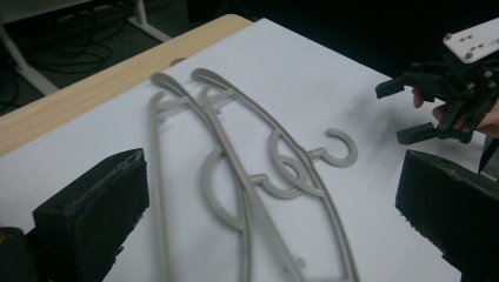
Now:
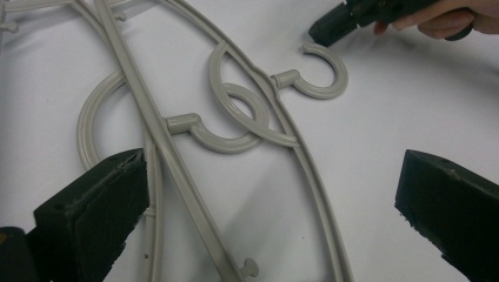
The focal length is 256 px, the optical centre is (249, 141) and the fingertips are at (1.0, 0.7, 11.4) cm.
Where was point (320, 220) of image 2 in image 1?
[340, 242]
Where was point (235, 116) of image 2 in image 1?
[287, 176]
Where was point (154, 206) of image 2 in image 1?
[247, 227]
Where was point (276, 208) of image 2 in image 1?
[313, 233]
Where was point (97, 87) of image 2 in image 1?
[208, 155]
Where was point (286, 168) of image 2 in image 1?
[319, 210]
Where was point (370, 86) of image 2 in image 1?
[373, 158]
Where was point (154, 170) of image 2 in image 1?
[245, 206]
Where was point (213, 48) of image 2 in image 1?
[272, 132]
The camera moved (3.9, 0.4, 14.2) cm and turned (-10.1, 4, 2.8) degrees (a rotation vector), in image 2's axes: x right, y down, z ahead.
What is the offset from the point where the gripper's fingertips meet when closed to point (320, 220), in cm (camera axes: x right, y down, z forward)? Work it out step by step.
Match in image 1: (340, 242)
Lens distortion: small
With the camera's turn undone = (340, 242) rotated by (10.1, -4, -2.8) degrees = (320, 187)
Shift in y = 187 - 220 = -33 px
Pixels from centre = 187 - 141 = 46 px
Depth = (focal length × move down - pixels from centre × move ahead) / shift = (256 × 0.4 - 46 × 14.2) / (-33) = (102.4 - 653.2) / (-33) = -550.8 / (-33) = 16.7 cm
Right of the camera = (x - centre x) × depth / focal length = (320 - 249) × 16.7 / 256 = 4.6 cm
Down from the camera = (y - centre y) × depth / focal length = (220 - 141) × 16.7 / 256 = 5.2 cm
From the fingertips = (right, down, depth) - fingertips = (4.6, 5.2, 16.7) - (1.0, 0.7, 11.4) = (3.6, 4.5, 5.3) cm
If I closed now, would that point be between the fingertips? no
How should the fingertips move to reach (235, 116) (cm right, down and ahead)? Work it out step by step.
Match in image 1: (287, 176)
Lens distortion: small
With the camera's turn undone = (287, 176) rotated by (10.1, -4, -2.8) degrees = (269, 129)
Shift in x = 269 - 235 = 34 px
Pixels from centre = 269 - 249 = 20 px
Depth = (focal length × move right - pixels from centre × move ahead) / shift = (256 × 3.9 - 20 × 14.2) / 34 = (998.4 - 284) / 34 = 714.4 / 34 = 21.0 cm
Right of the camera = (x - centre x) × depth / focal length = (235 - 249) × 21.0 / 256 = -1.1 cm
Down from the camera = (y - centre y) × depth / focal length = (116 - 141) × 21.0 / 256 = -2.1 cm
From the fingertips = (right, down, depth) - fingertips = (-1.1, -2.1, 21.0) - (1.0, 0.7, 11.4) = (-2.1, -2.8, 9.6) cm
If I closed now, would that point be between the fingertips? no
